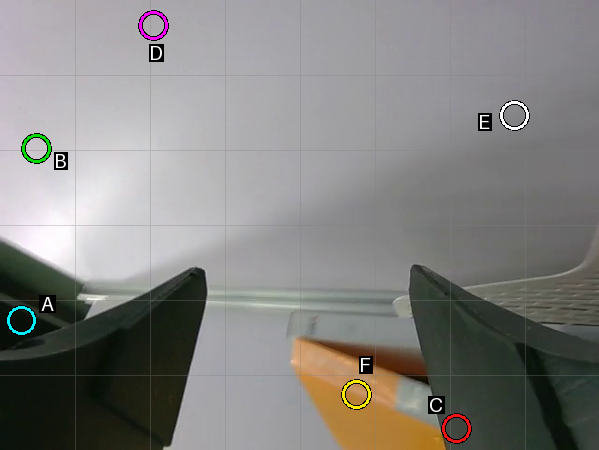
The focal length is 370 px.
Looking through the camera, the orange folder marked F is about 0.259 m away.
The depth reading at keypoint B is 0.405 m.
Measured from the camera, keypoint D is 0.248 m away.
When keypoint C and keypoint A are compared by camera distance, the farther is keypoint A.
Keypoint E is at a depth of 0.246 m.
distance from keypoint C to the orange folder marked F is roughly 0.170 m
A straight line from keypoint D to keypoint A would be 1.692 m long.
